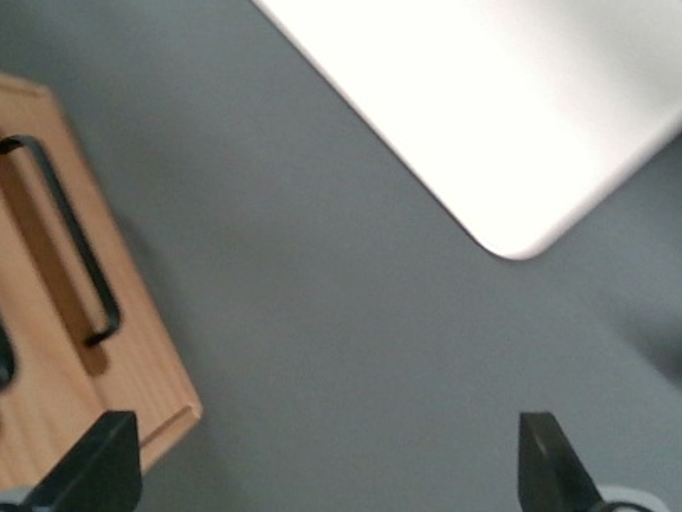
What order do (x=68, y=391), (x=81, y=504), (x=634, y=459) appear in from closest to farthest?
1. (x=81, y=504)
2. (x=68, y=391)
3. (x=634, y=459)

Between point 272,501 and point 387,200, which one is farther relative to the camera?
point 272,501

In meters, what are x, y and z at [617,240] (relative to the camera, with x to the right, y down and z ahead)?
(0.235, -0.013, 0.543)

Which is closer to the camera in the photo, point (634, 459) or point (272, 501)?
point (634, 459)

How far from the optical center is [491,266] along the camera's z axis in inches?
22.12

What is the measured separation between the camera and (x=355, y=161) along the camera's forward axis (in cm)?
57.0

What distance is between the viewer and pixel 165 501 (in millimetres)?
631

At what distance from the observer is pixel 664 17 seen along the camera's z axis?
517 mm

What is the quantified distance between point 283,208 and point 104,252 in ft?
0.520

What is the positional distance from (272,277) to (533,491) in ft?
1.569

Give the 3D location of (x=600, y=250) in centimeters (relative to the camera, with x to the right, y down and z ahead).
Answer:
(22.2, -0.5, 54.6)

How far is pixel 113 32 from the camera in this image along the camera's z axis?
0.592 meters

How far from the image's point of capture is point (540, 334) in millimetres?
562

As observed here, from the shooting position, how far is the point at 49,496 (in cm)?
11.4

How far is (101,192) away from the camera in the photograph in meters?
0.609

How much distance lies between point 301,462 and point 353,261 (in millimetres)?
191

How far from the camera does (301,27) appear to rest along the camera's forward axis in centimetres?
56.3

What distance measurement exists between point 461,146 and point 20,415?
15.08 inches

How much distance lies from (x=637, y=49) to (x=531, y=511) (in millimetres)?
501

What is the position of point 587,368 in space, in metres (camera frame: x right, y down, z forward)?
(0.212, 0.096, 0.559)

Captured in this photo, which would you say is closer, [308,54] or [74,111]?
[308,54]

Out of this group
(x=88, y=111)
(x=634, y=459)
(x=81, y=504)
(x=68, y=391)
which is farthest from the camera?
(x=88, y=111)

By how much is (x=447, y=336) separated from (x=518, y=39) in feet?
0.869
